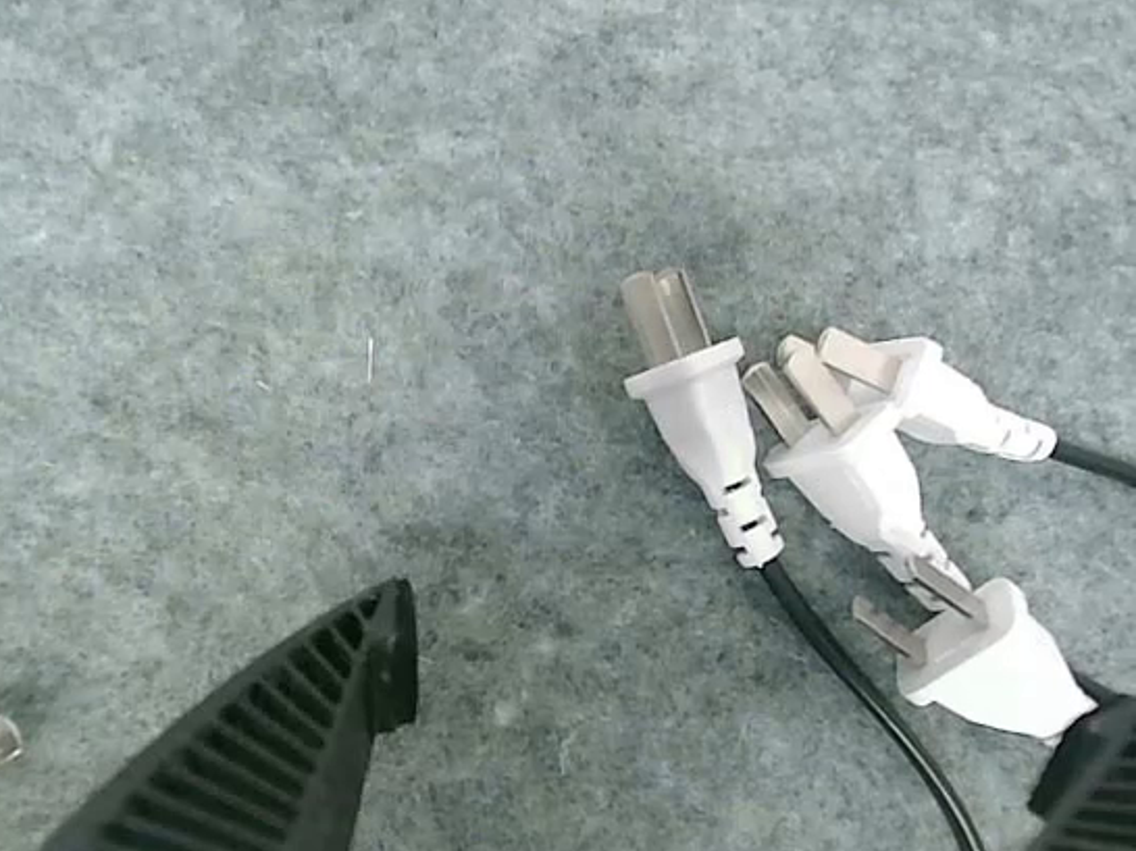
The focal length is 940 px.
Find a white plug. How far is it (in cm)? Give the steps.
Location: (943, 408)
Edge pixels: (908, 434), (953, 369)
Apparent span = √((953 − 908)² + (434 − 369)²) = 79 px
Real span ≈ 1.3 cm
Depth = focal length × real span ÷ apparent span = 940 × 1.3 ÷ 79 = 15.5 cm
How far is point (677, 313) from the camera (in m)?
0.168
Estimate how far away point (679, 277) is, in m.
0.169
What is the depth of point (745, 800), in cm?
15.9
